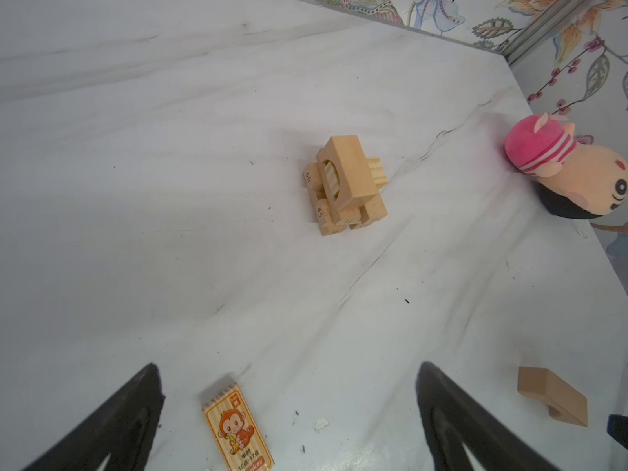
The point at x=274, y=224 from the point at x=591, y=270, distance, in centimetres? 53.7 centimeters
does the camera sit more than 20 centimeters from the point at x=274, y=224 yes
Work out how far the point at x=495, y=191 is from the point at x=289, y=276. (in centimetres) 37.3 centimeters
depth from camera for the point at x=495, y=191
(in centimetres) 44.5 centimeters
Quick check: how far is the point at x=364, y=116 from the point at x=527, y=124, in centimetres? 27.3 centimeters
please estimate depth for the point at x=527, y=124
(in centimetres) 44.7 centimeters
